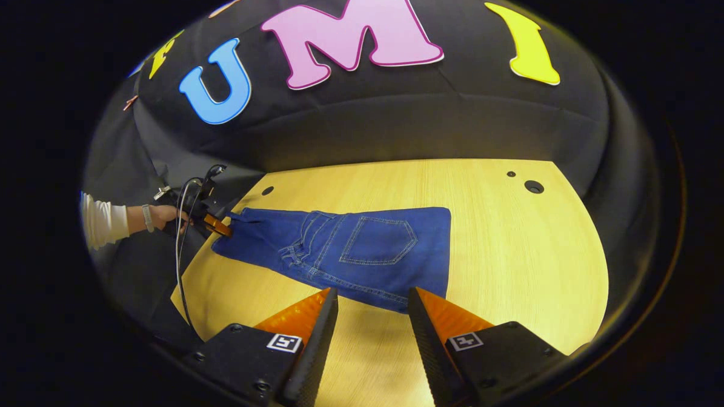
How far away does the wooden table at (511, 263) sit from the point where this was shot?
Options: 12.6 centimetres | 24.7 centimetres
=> 24.7 centimetres
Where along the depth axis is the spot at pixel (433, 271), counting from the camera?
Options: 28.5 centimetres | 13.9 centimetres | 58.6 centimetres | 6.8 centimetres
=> 28.5 centimetres
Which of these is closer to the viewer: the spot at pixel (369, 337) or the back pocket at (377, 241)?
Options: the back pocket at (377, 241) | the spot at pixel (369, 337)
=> the spot at pixel (369, 337)
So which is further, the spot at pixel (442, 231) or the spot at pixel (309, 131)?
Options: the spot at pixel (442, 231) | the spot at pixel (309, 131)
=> the spot at pixel (309, 131)
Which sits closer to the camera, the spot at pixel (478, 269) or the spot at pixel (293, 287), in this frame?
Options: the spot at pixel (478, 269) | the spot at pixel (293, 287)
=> the spot at pixel (478, 269)
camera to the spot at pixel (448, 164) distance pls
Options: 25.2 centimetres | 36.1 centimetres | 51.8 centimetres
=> 51.8 centimetres
